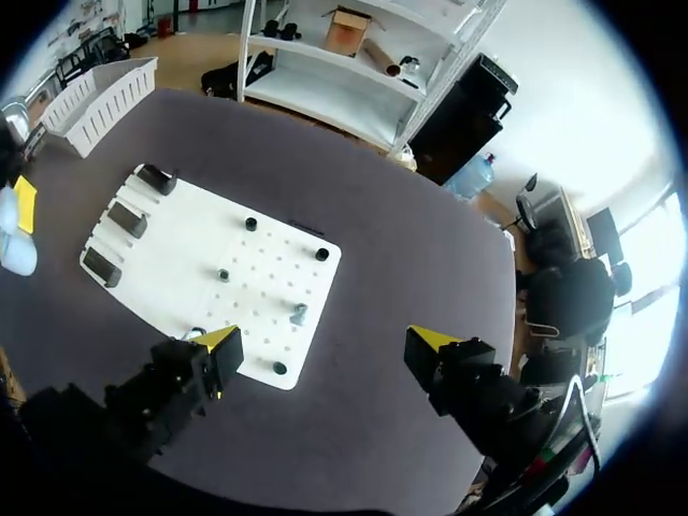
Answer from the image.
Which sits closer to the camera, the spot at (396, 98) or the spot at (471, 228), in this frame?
The spot at (471, 228)
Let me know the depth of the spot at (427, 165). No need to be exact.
About 1.45m
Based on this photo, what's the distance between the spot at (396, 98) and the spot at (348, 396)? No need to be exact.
About 1.85m
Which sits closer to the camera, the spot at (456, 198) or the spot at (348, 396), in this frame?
The spot at (348, 396)
